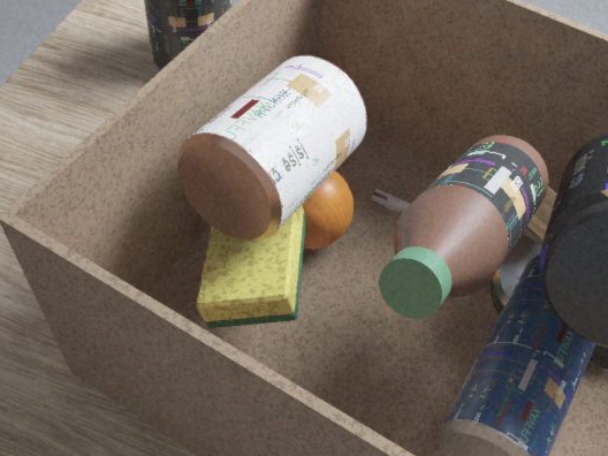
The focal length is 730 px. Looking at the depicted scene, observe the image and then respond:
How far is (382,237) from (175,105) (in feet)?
0.66

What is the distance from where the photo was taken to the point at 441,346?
19.71 inches

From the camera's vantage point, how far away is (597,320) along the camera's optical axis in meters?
0.33

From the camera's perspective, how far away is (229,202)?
0.42 m

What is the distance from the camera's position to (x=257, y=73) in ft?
1.64

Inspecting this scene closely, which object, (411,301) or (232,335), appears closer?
(411,301)

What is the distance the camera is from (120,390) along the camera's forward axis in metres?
0.44

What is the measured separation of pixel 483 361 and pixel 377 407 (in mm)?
107

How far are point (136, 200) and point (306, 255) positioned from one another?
0.15 meters

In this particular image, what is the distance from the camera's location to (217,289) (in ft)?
1.43

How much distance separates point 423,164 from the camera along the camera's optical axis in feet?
1.96

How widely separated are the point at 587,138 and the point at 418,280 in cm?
24.0

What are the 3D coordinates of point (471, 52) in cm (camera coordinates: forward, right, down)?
(49.9, 11.4, -12.0)

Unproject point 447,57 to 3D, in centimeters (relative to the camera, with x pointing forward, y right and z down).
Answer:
(51.3, 10.0, -12.0)

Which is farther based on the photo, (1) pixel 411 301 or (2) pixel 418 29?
(2) pixel 418 29

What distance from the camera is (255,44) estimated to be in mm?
477

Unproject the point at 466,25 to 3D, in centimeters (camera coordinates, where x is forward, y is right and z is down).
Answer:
(48.7, 10.8, -13.4)

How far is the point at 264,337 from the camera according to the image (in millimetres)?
497

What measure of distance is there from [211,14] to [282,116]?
209 mm

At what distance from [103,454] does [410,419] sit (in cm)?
19.3
